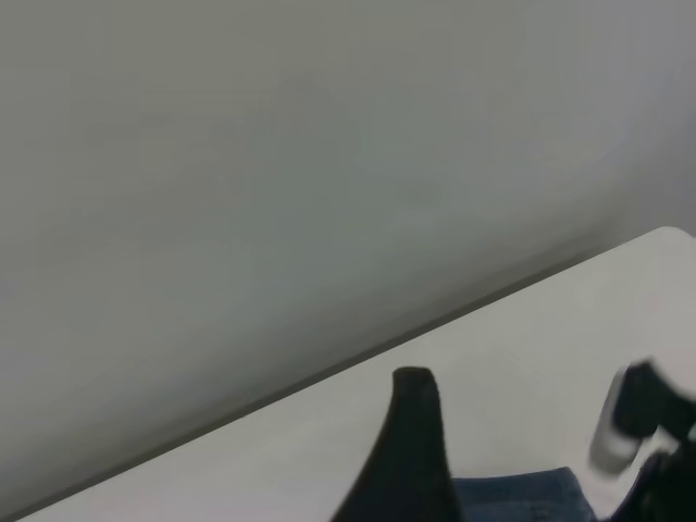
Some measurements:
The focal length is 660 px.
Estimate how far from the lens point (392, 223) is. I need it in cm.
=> 74.6 centimetres
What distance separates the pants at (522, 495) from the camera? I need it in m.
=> 0.648 metres
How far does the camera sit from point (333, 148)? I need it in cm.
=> 61.5 centimetres
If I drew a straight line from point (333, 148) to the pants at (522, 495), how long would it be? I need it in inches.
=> 14.9 inches
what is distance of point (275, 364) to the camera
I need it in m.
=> 0.819 metres
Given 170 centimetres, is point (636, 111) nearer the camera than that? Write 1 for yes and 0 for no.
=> 1
